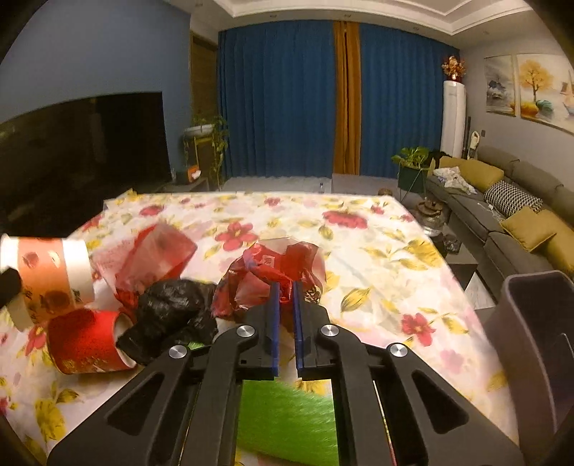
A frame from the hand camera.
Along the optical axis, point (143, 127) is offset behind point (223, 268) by 98cm.
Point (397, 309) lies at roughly 20cm from the camera.
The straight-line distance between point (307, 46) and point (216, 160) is 204cm.
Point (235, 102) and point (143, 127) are 182cm apart.
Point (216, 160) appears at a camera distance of 211cm.
